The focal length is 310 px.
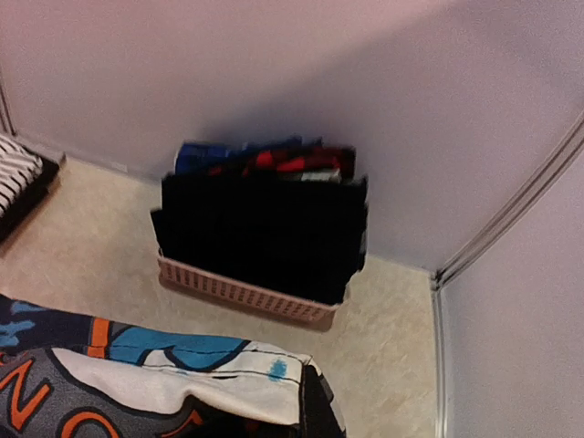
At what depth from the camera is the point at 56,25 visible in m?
0.383

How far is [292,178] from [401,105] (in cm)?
20.0

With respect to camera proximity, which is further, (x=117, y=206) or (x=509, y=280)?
(x=117, y=206)

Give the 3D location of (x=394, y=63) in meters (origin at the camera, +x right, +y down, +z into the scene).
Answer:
(0.142, -0.217, 0.385)

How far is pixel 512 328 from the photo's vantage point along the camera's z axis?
0.431 meters

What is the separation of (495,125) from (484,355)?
1.351ft

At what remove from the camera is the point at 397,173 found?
51.9cm

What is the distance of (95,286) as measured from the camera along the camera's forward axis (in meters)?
0.436

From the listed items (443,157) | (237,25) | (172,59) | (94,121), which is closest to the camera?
(237,25)

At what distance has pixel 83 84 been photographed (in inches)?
18.65

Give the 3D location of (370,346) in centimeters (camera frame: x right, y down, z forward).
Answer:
(13.6, 22.8, 51.1)

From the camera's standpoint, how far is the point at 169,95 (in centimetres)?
47.7

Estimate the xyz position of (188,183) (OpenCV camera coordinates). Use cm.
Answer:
(-15.1, -4.9, 42.9)

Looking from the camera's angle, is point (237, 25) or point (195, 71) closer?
point (237, 25)

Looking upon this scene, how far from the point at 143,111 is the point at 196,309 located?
36.6 centimetres

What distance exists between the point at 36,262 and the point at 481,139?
0.789 metres

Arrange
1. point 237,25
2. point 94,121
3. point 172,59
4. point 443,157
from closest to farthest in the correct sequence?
point 237,25, point 172,59, point 443,157, point 94,121

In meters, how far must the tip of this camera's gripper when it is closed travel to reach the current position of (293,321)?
0.428

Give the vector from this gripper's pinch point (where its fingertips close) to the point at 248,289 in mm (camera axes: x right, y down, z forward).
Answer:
(-67, 53, 352)

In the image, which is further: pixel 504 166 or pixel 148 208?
pixel 148 208

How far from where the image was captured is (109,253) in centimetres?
48.0

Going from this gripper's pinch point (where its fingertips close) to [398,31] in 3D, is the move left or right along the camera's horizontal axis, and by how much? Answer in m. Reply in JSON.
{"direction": "right", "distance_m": 0.139}

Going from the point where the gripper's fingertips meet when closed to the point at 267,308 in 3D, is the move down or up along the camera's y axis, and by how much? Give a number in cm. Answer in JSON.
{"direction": "down", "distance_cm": 9.4}

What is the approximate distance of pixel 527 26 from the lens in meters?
0.289

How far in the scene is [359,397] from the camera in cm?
44.1

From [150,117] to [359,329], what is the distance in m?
0.546

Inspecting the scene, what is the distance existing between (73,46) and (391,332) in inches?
31.82
